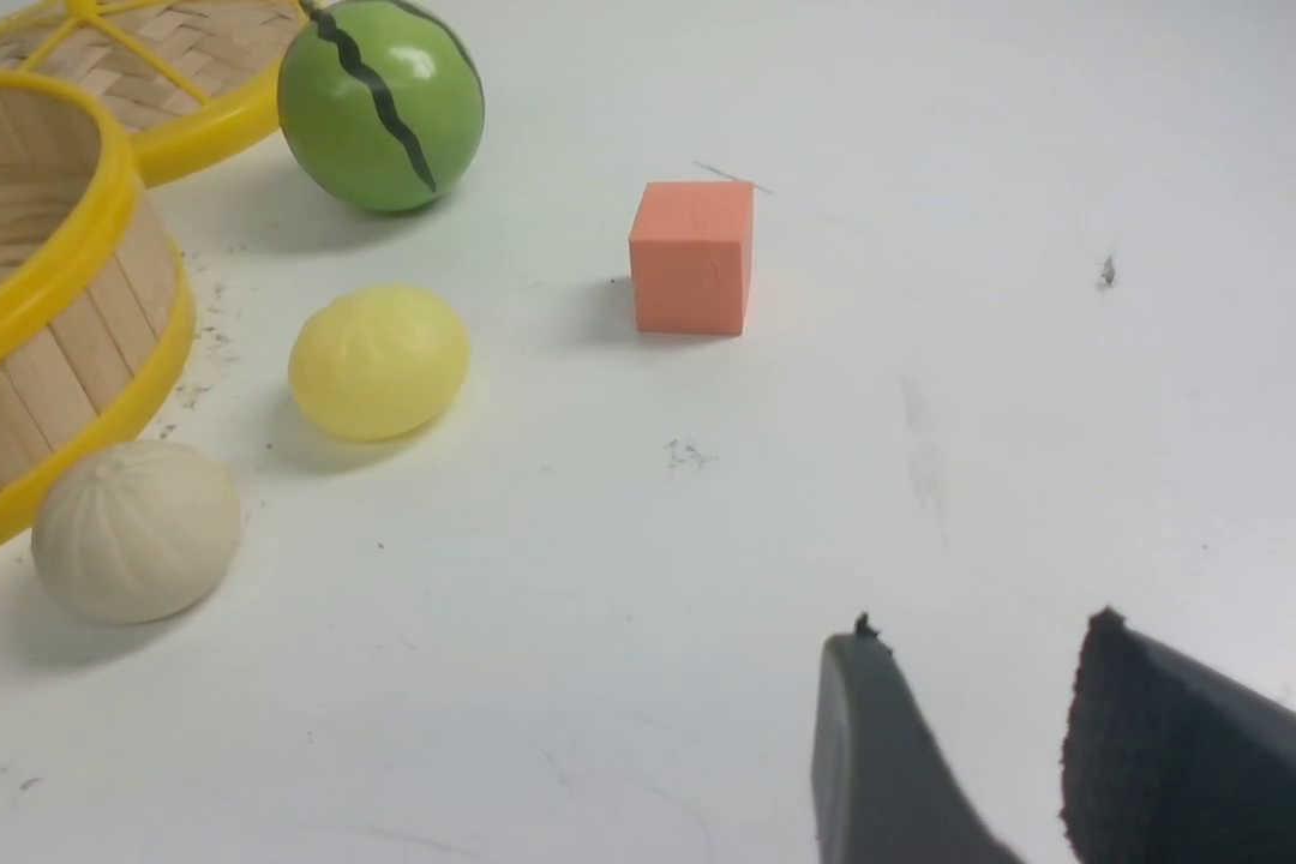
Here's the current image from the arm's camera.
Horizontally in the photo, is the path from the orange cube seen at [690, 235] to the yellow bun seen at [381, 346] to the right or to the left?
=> left
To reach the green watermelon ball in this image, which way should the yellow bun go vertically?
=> up
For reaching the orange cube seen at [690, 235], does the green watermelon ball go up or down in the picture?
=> down
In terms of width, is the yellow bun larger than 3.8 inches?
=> no
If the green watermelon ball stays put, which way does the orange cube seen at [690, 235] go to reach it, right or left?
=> left
